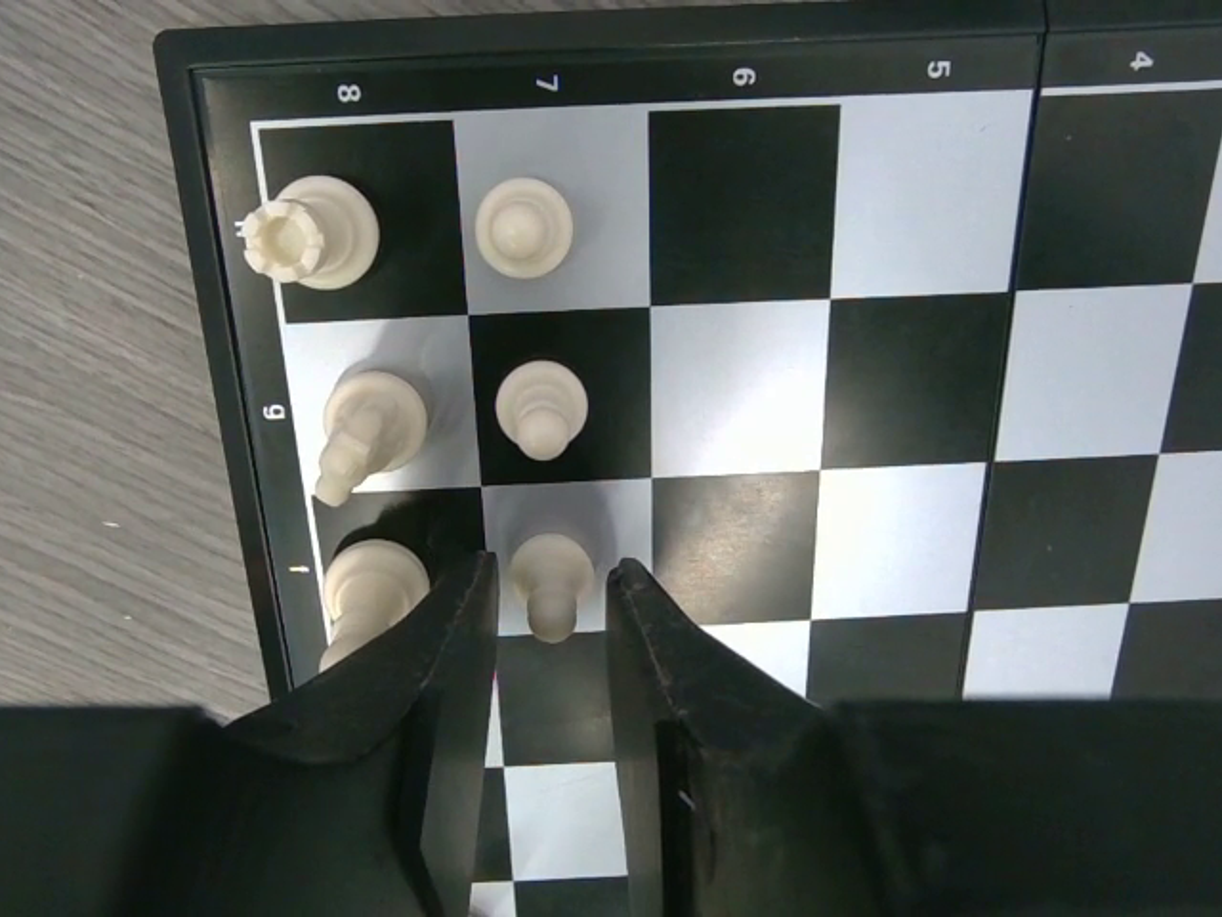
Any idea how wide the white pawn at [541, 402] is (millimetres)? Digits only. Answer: 16
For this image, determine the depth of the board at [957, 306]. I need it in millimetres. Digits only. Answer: 144
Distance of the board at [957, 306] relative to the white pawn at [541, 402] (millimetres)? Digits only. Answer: 75
